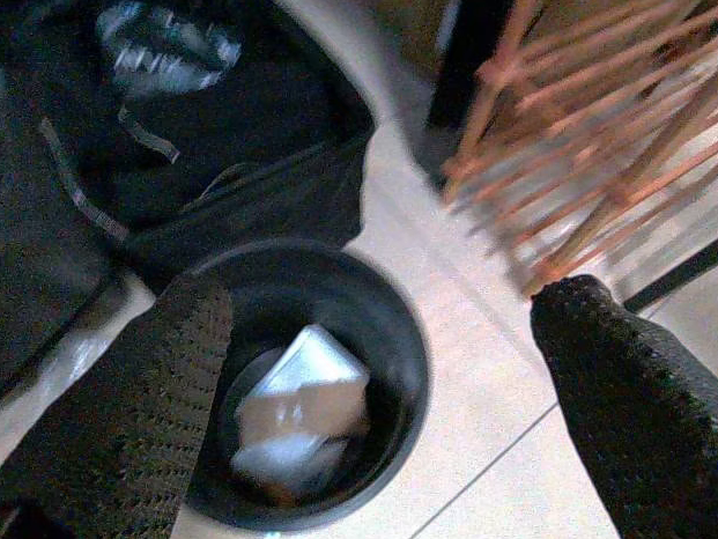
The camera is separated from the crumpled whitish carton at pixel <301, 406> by 511 millimeters.
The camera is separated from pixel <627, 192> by 485 millimeters.
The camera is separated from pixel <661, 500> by 65 millimeters.
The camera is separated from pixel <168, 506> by 71 millimeters.
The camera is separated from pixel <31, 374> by 550 millimeters.
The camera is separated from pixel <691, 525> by 61 millimeters.
